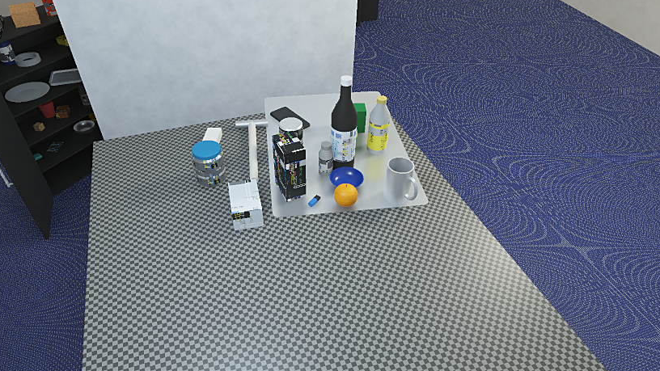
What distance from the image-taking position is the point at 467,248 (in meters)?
1.189

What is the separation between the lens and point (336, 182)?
1.365 meters

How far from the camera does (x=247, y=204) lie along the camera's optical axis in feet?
3.935

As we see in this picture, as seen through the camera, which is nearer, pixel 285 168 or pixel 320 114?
pixel 285 168

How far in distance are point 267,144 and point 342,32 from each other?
2.046ft

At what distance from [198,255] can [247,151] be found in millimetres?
442

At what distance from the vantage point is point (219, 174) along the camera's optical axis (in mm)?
1326

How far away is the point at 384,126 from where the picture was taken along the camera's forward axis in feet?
4.640

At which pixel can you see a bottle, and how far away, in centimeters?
[378,127], 141.3 centimeters

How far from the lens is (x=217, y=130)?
4.977ft

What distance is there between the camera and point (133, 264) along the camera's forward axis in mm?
1119

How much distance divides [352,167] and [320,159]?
103 millimetres

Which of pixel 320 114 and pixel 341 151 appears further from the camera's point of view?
pixel 320 114

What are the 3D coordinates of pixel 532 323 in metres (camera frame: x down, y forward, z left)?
(0.308, 1.027, -0.451)

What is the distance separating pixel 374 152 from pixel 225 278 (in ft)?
2.108

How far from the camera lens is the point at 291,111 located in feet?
5.419

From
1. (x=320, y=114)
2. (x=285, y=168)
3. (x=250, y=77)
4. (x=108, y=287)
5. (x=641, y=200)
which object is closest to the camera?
(x=108, y=287)

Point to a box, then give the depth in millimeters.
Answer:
(289,165), 1221 millimeters

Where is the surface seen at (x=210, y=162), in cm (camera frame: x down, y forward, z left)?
(-6.7, 128.1, 33.8)

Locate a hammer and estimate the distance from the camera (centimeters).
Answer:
(252, 142), 147.2 centimeters
